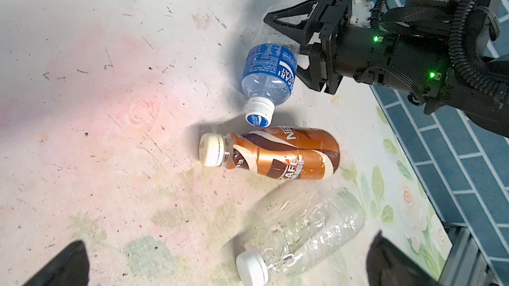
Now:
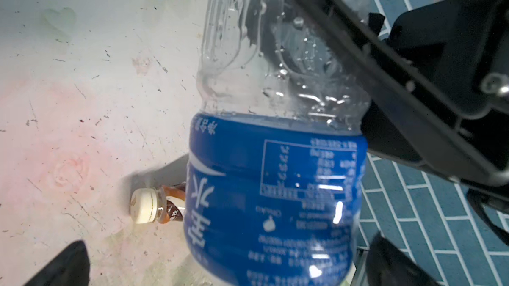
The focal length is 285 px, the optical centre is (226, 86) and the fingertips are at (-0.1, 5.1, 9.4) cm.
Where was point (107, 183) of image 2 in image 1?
[176, 125]
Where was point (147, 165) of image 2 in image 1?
[212, 112]
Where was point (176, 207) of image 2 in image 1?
[242, 156]
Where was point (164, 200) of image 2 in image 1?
[231, 147]
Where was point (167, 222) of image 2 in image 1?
[234, 168]
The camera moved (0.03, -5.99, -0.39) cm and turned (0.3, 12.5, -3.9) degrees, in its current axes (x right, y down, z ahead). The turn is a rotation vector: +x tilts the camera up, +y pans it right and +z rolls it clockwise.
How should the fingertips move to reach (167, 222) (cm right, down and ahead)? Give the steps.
Same point in image 1: (234, 168)
Lens distortion: small, but non-square pixels can throw off triangulation
Depth by eye ≈ 30.9 cm
Right of the camera ≈ -6.3 cm
Down from the camera ≈ 13.7 cm
Offset = (right, down, depth) - fingertips = (-6.3, 13.7, 30.9) - (-0.1, 5.1, 9.4) = (-6.2, 8.6, 21.5) cm
Is that point where the fingertips would close? no
